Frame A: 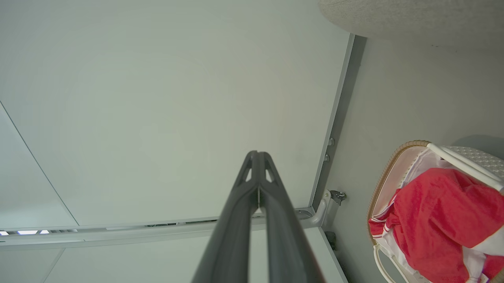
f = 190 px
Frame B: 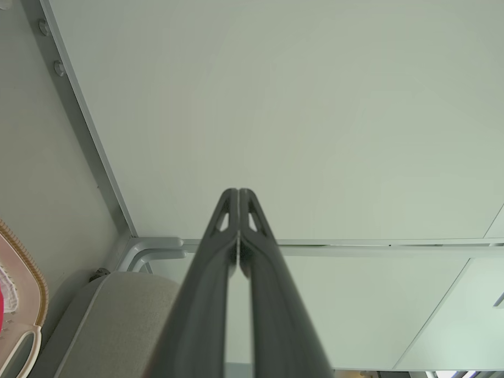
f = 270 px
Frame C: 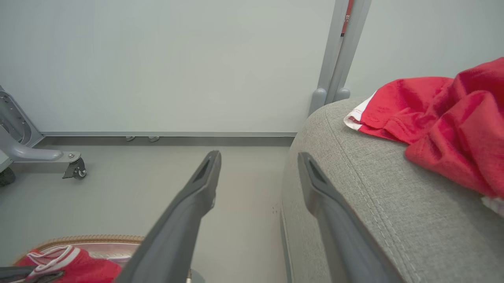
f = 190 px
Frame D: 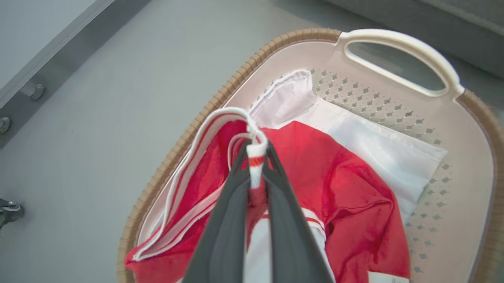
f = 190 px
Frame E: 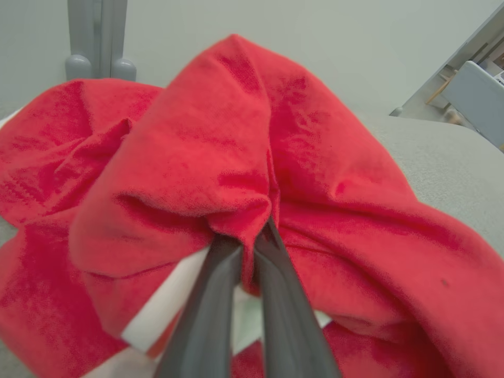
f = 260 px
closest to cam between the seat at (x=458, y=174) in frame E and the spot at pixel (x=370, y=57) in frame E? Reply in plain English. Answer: Going with the seat at (x=458, y=174) in frame E.
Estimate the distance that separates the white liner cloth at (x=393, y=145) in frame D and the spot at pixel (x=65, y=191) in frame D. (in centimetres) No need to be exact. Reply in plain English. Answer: About 55 centimeters apart.
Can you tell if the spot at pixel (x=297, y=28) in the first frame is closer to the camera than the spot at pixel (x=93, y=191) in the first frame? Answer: yes
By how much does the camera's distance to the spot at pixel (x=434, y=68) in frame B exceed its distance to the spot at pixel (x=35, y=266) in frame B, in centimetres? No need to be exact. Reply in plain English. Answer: Just about 20 centimeters.
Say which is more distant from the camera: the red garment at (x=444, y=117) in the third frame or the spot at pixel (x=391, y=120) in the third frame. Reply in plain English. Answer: The farther one is the spot at pixel (x=391, y=120) in the third frame.
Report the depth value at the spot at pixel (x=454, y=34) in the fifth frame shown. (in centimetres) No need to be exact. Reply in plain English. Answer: 78 centimeters or so.
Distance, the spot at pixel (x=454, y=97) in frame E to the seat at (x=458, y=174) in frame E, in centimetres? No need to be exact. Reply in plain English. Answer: I get 201 centimeters.
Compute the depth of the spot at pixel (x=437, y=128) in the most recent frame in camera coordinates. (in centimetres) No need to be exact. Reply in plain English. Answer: I'd say 48 centimeters.
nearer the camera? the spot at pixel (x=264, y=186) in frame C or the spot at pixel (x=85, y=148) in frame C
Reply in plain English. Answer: The closer one is the spot at pixel (x=264, y=186) in frame C.
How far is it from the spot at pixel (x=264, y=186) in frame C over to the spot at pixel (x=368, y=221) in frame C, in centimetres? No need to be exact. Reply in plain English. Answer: They're about 44 centimeters apart.
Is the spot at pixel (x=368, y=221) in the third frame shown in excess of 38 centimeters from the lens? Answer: no
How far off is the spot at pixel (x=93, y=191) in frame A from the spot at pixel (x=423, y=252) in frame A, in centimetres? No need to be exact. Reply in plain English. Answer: 109 centimeters
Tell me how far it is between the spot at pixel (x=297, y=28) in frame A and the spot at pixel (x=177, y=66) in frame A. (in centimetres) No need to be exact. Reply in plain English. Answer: Roughly 40 centimeters in a straight line.
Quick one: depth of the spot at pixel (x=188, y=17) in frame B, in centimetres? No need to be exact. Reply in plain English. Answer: Close to 57 centimeters.
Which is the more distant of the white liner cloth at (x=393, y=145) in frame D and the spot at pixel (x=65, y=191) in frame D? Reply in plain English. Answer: The spot at pixel (x=65, y=191) in frame D sits farther back.
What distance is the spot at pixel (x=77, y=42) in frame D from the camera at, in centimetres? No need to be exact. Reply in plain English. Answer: Looks like 43 centimeters.
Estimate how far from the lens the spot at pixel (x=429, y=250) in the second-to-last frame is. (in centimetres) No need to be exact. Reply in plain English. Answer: Looks like 16 centimeters.
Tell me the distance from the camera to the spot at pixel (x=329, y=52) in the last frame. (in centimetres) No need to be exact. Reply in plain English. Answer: Approximately 65 centimeters.
